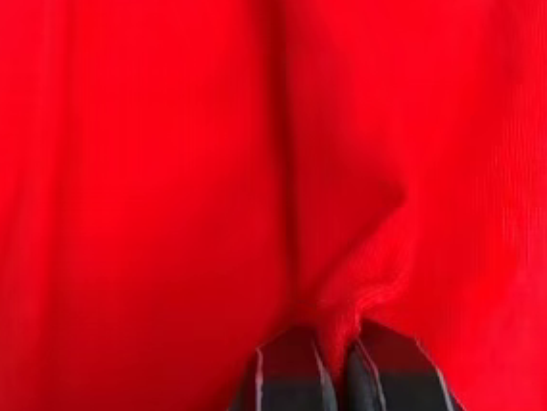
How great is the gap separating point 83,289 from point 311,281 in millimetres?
30

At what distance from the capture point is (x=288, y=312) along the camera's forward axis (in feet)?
0.314

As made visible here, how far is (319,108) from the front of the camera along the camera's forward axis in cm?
10.7

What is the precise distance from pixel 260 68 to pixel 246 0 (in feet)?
0.039

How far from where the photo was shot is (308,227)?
3.95 inches

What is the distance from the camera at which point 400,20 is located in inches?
4.37

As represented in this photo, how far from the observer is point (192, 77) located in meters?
0.115

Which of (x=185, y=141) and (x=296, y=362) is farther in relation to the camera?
(x=185, y=141)

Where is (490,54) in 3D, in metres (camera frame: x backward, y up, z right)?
(-0.109, 0.022, 0.031)

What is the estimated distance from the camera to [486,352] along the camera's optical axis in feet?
0.305

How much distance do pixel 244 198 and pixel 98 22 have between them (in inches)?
1.45

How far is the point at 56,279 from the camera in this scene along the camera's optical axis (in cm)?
9.9

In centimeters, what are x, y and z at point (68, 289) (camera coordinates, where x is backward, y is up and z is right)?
(-9.9, -1.1, -2.7)

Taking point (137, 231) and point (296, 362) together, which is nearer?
point (296, 362)

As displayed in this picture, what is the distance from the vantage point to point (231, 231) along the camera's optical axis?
0.340ft

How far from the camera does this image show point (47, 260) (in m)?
0.100

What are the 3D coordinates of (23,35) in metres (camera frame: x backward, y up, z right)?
(-0.111, 0.024, -0.036)

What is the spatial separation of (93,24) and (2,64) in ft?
0.052

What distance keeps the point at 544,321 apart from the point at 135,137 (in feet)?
0.204
